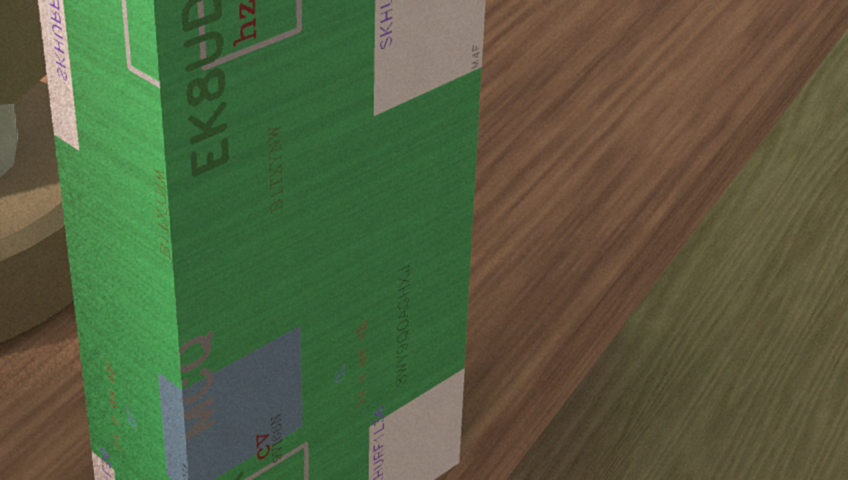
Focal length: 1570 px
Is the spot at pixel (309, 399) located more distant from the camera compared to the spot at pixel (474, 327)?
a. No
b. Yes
a
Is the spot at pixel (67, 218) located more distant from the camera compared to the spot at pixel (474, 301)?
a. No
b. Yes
a
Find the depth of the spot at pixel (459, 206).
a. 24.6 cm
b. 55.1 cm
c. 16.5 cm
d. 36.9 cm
d
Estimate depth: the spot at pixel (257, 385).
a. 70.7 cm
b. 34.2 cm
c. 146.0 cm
b
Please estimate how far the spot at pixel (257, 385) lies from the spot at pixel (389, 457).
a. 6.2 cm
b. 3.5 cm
a
